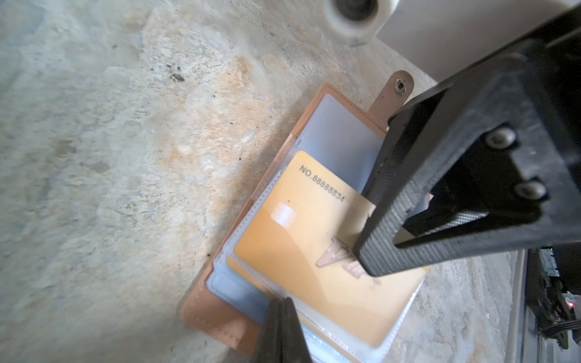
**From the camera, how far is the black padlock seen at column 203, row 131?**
I don't see the black padlock anywhere in the frame.

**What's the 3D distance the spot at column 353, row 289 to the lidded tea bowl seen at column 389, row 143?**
I can't spot any lidded tea bowl.

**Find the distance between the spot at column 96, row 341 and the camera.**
7.2 cm.

